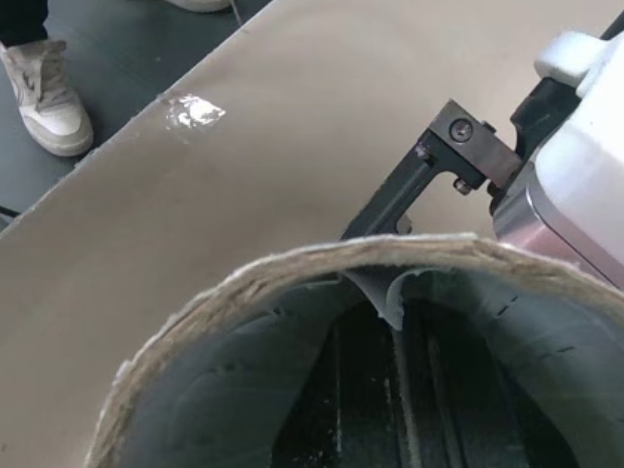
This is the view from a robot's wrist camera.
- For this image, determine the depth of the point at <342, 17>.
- The point at <342, 17> lies at roughly 296 mm from the camera.
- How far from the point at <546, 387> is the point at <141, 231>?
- A string stretched from the point at <141, 231> to the point at <546, 387> would measure 174 mm.
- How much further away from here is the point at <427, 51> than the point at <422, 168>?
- The extra depth of the point at <427, 51> over the point at <422, 168> is 141 mm.
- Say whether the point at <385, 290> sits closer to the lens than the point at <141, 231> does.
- Yes
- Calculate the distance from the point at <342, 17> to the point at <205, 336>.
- Measured in 3D, the distance from the point at <342, 17> to the point at <205, 336> is 262 mm.
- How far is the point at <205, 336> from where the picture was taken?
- Along the camera's viewing axis, the point at <205, 336> is 65 mm out.
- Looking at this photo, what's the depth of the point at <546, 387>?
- The range from the camera to the point at <546, 387> is 82 mm.
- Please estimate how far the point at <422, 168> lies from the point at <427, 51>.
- A straight line from the point at <422, 168> to the point at <427, 51> would be 162 mm long.
